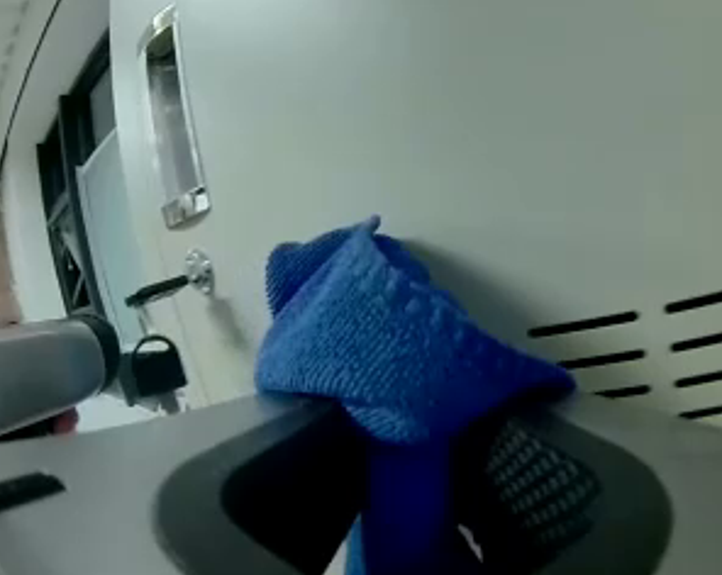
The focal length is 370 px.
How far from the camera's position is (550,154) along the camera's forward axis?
0.080m

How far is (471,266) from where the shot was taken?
4.00 inches

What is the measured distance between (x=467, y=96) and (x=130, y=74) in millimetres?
203

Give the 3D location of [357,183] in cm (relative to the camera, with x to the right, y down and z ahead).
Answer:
(-0.2, -3.3, 11.4)

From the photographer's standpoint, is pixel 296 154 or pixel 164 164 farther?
pixel 164 164

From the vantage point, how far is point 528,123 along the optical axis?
0.264 feet

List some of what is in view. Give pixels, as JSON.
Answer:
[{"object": "blue cloth", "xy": [391, 322]}]

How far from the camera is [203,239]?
0.552 ft

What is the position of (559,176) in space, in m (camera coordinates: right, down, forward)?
(0.050, -0.026, 0.081)

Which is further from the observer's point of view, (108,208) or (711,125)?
(108,208)

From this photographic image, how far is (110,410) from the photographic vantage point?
261.6cm

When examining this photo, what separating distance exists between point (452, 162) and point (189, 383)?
19.6cm

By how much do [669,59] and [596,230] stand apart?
0.046 meters

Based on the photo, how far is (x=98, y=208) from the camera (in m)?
2.170

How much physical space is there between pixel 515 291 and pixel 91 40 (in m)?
2.709

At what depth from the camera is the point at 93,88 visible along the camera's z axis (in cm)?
211.8

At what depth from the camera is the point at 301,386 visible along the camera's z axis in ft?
0.317

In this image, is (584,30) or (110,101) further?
(110,101)
